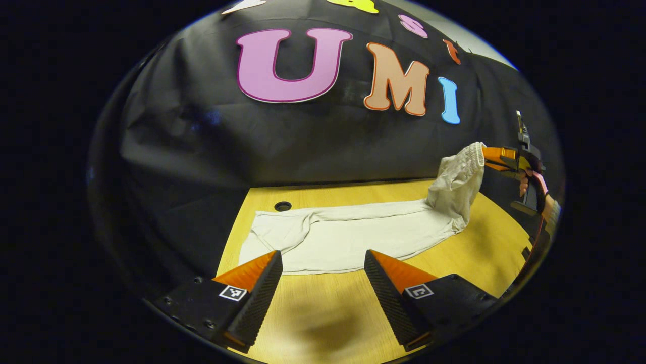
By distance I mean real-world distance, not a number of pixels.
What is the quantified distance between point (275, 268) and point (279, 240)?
0.252 m

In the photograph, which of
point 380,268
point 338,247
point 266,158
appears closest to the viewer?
point 380,268

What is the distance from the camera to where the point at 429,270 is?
0.839 feet

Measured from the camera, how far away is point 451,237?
33.4 cm

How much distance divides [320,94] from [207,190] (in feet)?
1.646

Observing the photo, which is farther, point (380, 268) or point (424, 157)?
point (424, 157)

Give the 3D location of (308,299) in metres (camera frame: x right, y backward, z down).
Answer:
(-0.028, -0.224, 0.234)

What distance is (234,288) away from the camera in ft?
0.219

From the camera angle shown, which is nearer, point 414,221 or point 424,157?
point 414,221

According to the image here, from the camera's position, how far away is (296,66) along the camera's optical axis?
0.307 metres

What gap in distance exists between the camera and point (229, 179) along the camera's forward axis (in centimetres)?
48.6

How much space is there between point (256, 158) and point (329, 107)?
0.279 meters

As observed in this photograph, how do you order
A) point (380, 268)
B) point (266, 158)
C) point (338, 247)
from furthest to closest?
point (266, 158) > point (338, 247) > point (380, 268)

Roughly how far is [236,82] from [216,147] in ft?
0.746

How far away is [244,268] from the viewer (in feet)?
0.330

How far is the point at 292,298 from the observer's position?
22.3 cm

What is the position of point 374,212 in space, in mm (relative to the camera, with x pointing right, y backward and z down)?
(150, -452, 89)

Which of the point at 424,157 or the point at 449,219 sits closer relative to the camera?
the point at 449,219

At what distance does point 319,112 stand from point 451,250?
56.5 centimetres

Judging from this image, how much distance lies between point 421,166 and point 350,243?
51.2 cm

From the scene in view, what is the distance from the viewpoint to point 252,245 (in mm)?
335

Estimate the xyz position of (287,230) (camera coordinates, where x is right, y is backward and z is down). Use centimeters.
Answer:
(-9.2, -38.7, 12.9)

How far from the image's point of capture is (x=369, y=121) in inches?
17.87
